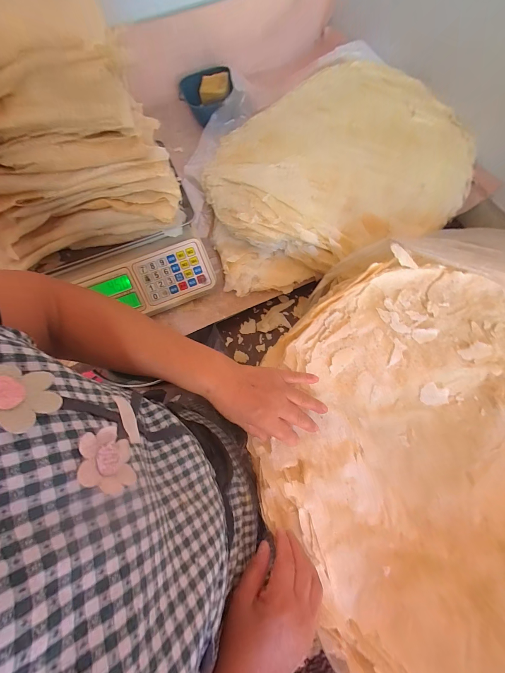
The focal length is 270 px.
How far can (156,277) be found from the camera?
483 mm

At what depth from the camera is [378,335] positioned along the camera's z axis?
40.7cm

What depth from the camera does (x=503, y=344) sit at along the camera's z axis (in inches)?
16.01

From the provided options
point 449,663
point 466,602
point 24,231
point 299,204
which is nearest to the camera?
point 449,663

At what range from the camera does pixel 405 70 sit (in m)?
0.572

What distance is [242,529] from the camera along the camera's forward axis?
1.027 feet

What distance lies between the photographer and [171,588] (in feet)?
0.549

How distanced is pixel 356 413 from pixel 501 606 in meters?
0.243

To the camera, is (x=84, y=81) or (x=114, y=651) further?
(x=84, y=81)

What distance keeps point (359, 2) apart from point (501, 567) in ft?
3.933

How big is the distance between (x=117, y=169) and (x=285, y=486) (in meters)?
0.476

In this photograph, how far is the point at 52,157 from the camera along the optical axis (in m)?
0.341

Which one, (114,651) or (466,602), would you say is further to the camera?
(466,602)

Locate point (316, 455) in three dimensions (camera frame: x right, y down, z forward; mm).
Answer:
(89, 164, 367)

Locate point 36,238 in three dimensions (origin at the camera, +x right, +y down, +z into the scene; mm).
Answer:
(-326, -148, 403)

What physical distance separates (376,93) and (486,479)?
724mm

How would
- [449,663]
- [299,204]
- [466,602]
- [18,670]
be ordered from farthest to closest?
[299,204]
[466,602]
[449,663]
[18,670]

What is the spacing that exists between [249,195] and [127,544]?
537 millimetres

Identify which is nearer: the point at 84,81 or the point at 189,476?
the point at 189,476

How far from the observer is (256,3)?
22.42 inches

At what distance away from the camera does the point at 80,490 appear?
14.5cm

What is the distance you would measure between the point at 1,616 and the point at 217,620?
0.190 m

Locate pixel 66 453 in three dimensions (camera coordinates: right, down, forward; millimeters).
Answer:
(-103, 65, 148)
